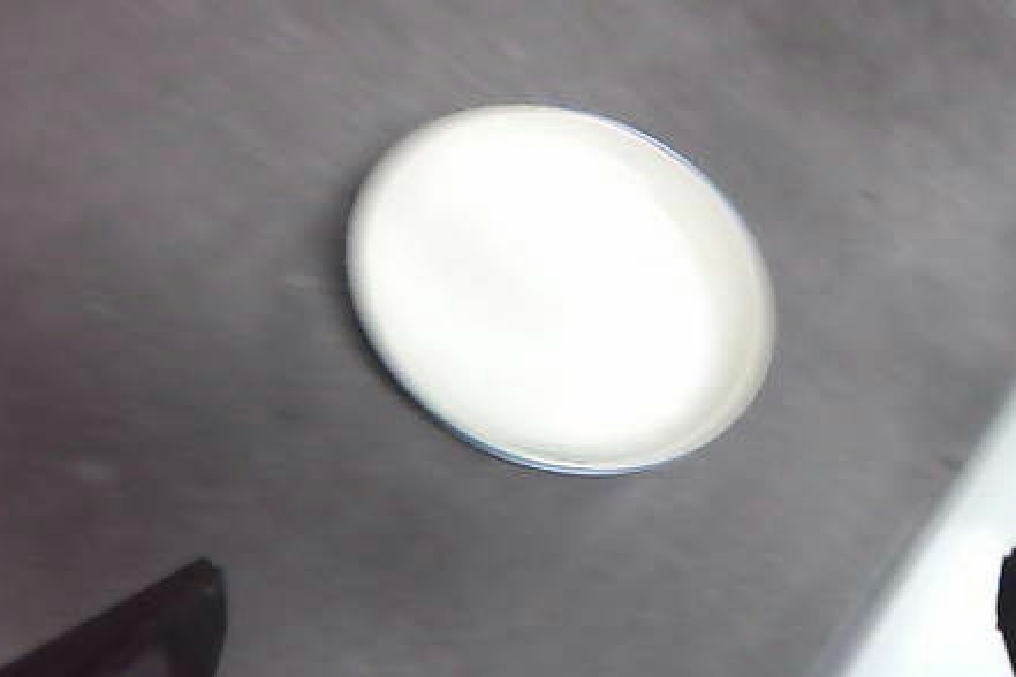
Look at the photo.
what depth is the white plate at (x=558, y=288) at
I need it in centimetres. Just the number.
52.3
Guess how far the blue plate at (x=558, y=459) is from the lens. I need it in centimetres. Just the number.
48.0
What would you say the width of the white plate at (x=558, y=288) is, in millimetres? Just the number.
208
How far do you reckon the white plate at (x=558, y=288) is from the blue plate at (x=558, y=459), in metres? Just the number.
0.091
